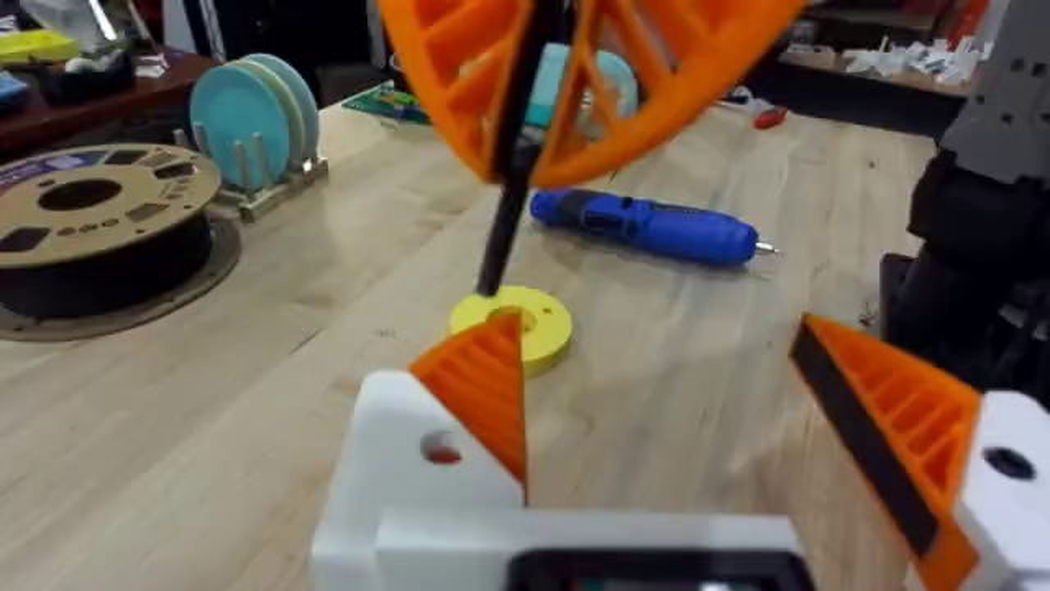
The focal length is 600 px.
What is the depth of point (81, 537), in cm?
30.4
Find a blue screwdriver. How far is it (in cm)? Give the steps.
Location: (648, 227)
Opposite edges: (640, 251), (648, 199)
Span in pixels = sqrt((648 - 640)**2 + (251 - 199)**2) = 53 px
Physical span ~ 4.6 cm
Distance from the camera = focal length * physical span / span in pixels = 600 * 4.6 / 53 = 52.1 cm
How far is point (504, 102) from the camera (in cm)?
9.3
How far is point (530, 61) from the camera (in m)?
0.092
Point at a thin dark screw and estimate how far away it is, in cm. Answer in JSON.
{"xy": [506, 214], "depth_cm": 10.5}
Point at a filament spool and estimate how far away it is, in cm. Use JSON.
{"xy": [91, 214], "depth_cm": 43.6}
